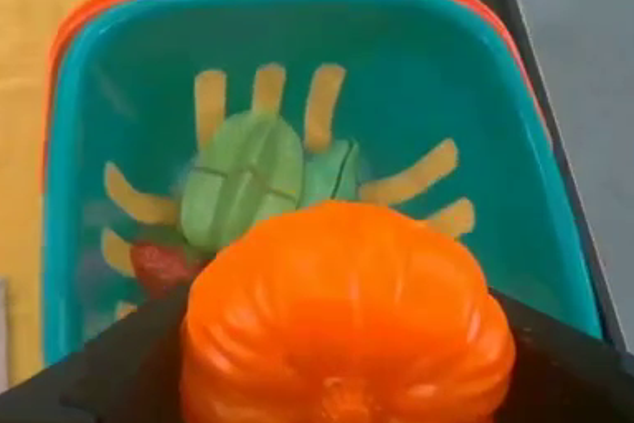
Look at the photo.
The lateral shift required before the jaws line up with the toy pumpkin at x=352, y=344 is 2mm right.
